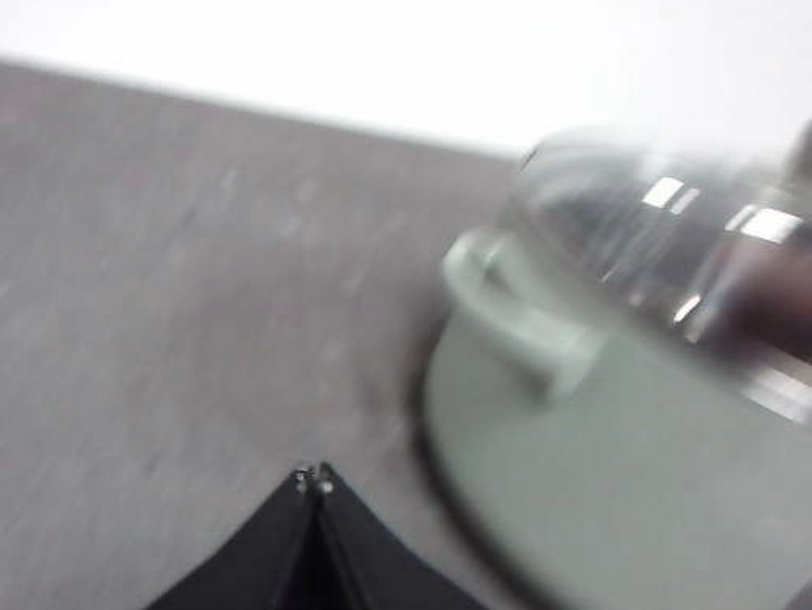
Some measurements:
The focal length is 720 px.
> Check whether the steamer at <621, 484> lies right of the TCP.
Yes
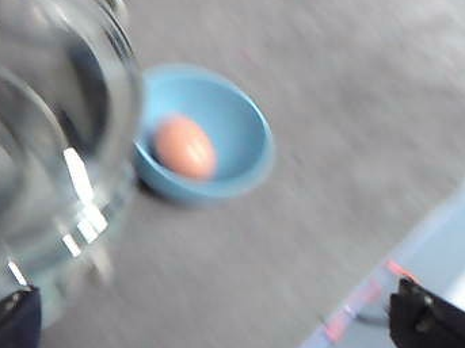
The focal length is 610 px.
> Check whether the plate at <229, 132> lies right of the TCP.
Yes
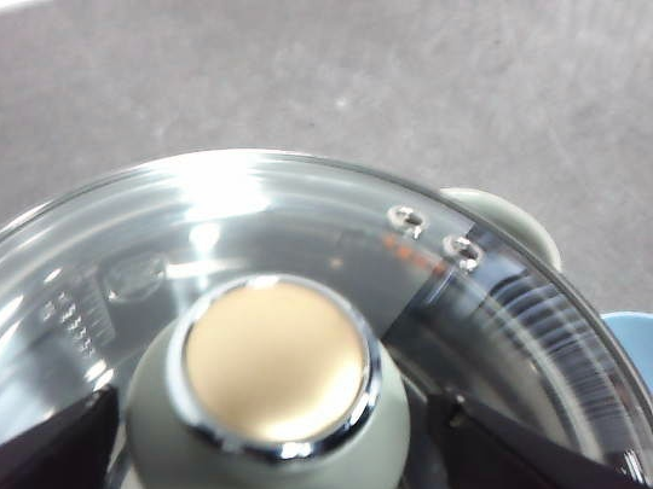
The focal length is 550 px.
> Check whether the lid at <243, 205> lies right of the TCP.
No
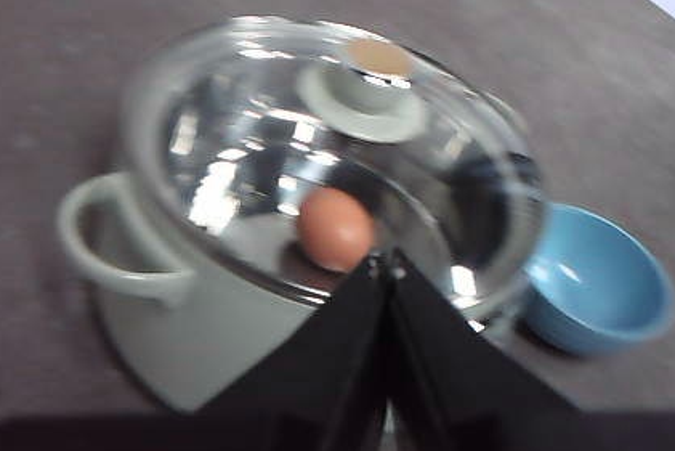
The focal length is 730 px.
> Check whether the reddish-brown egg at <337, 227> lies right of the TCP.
No
